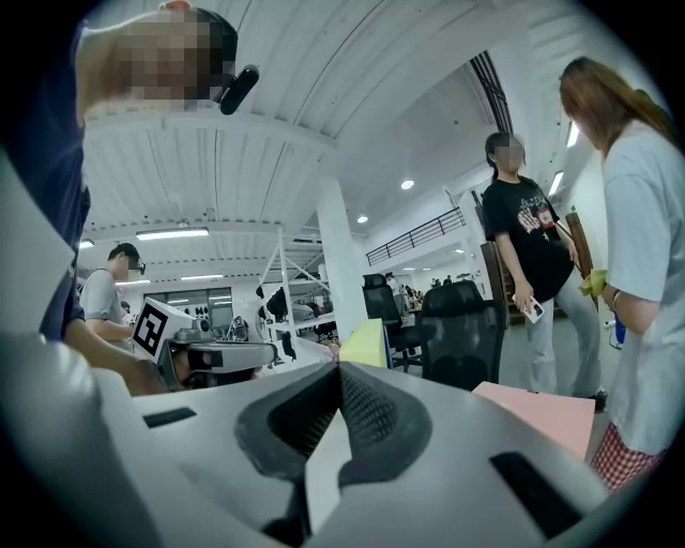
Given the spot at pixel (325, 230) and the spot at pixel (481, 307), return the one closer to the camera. The spot at pixel (481, 307).
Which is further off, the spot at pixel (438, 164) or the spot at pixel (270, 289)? The spot at pixel (438, 164).
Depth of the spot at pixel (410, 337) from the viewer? 1.41 m.
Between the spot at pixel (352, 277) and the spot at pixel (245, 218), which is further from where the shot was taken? The spot at pixel (245, 218).
